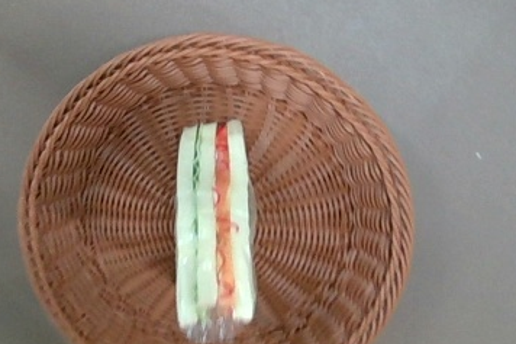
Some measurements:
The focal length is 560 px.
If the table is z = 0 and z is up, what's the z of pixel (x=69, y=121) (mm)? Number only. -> 56
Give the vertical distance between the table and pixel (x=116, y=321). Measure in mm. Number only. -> 27
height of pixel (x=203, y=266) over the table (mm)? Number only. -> 114
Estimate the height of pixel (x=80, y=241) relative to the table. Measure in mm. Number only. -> 16
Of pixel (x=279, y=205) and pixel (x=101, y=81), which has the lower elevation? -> pixel (x=279, y=205)
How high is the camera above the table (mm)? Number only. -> 447
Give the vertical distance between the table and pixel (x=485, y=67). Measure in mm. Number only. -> 0
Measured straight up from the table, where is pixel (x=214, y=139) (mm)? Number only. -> 45
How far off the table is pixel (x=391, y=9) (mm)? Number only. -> 0
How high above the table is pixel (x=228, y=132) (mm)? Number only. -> 42
